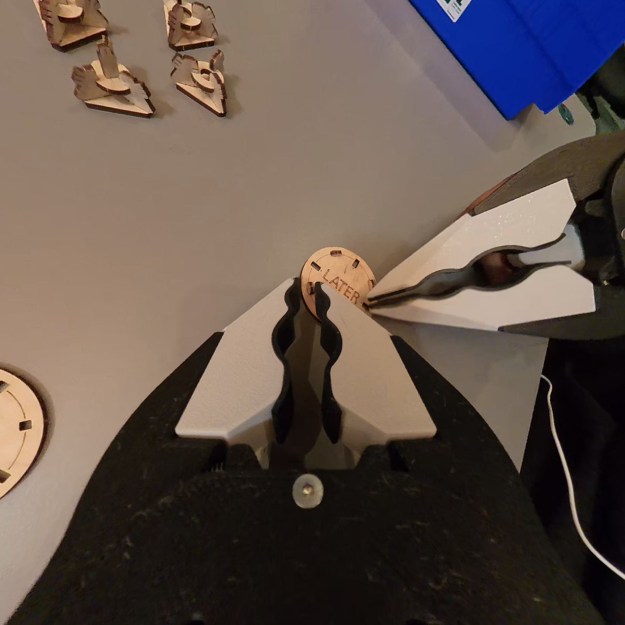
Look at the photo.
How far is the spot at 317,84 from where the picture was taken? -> approx. 19.4cm
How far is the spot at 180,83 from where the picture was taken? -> approx. 14.8cm
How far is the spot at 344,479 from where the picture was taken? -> approx. 5.2cm
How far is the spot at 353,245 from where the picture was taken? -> approx. 17.5cm
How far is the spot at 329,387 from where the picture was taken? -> approx. 7.9cm
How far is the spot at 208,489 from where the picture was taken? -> approx. 5.0cm
